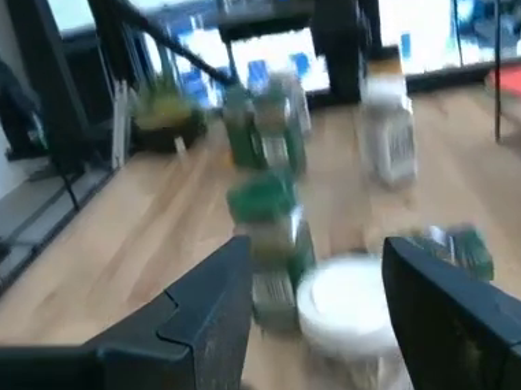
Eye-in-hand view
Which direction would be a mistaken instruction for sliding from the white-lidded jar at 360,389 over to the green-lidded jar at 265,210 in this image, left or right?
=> right
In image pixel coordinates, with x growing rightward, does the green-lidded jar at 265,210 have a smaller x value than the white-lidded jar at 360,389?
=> yes
